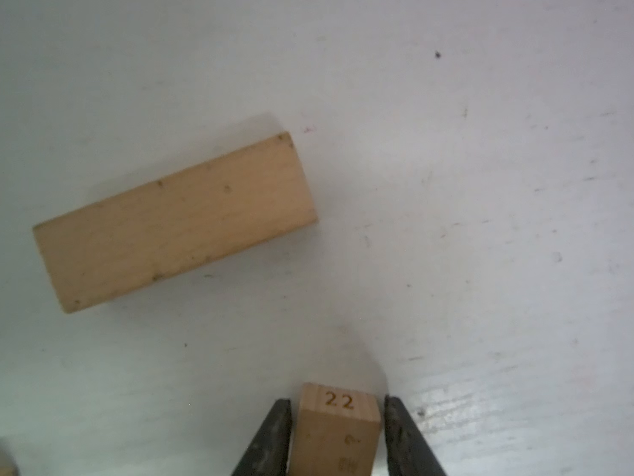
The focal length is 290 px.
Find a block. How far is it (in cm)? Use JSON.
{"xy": [164, 227], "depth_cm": 8.0}
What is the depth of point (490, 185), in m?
0.090
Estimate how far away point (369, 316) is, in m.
0.094
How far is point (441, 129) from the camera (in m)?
0.089
